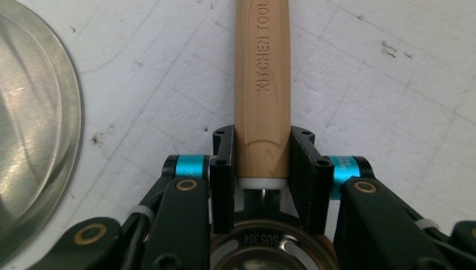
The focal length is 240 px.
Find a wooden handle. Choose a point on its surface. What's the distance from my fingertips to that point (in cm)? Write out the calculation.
Where the fingertips would meet: pixel (258, 151), depth: about 11.4 cm
Wooden handle: pixel (262, 42), depth: about 8.7 cm
Forward = object depth - fingertip depth = 8.7 - 11.4 = -2.7 cm
Right of the fingertips: about -0.1 cm
Down from the fingertips: about -4.1 cm
Total distance = sqrt(forward^2 + right^2 + down^2) = sqrt((-2.7)^2 + (-0.1)^2 + (-4.1)^2) = 4.9 cm
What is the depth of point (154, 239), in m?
0.049
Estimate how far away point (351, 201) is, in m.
0.061
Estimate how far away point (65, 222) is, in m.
0.108
